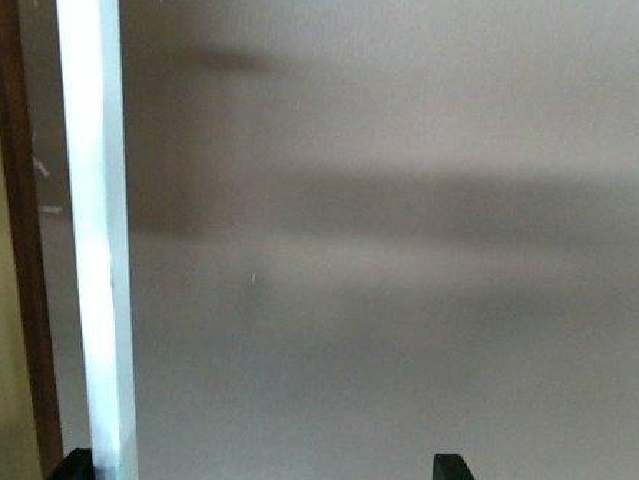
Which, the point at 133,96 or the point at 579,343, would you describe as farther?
the point at 579,343

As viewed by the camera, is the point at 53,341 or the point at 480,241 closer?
the point at 480,241

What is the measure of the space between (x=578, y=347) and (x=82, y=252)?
24.2cm

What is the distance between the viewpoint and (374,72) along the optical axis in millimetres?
240

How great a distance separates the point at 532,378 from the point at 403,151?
13.4 centimetres

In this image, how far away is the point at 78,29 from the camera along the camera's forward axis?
0.10 metres

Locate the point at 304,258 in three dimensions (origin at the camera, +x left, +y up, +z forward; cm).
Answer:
(0.7, -0.9, 26.8)

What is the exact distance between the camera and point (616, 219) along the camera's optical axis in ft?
0.83

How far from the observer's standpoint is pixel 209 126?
25.1 cm

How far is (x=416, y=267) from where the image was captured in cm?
26.6

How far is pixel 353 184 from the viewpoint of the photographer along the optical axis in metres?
0.26

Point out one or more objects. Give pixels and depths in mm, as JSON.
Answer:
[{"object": "handle", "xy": [101, 265], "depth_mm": 117}]

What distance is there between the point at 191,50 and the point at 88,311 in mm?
157

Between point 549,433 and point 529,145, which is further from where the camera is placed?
point 549,433

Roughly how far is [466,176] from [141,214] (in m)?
0.15

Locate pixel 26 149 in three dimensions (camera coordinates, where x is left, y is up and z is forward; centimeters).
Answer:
(7.3, 2.3, 13.7)

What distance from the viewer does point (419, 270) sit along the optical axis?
0.872ft

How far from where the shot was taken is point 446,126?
0.802 feet
